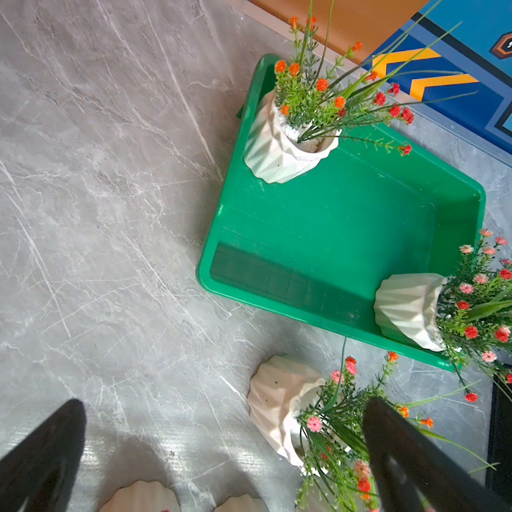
Which way must you shift to be aligned with the white ribbed pot seen at column 407, row 295: left or right?
Answer:
right
How far is the white ribbed pot seen at column 407, row 295 in front of your fingers, counting only the direction they point? Answer in inches. Round it.
Answer:
about 9 inches
